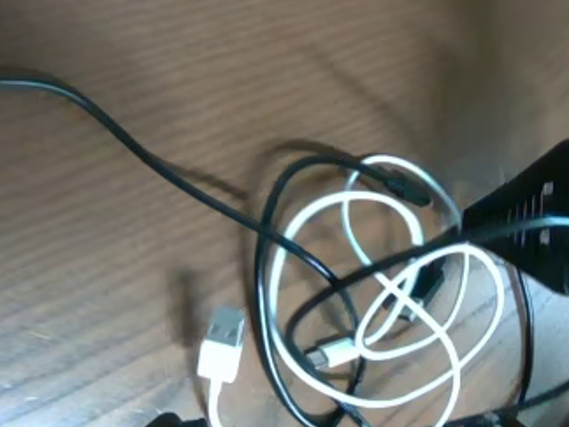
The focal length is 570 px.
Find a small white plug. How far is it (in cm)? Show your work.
Pixel: (222, 347)
Endpoints: (214, 381), (229, 308)
Size in the image = √((229 - 214)² + (381 - 308)²) = 75 px
Actual size ≈ 2.8 cm
Distance from the camera = focal length · actual size / size in the image = 570 · 2.8 / 75 = 21.3 cm
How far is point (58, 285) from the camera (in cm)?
18.5
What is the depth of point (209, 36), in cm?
22.1
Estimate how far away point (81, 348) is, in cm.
18.9
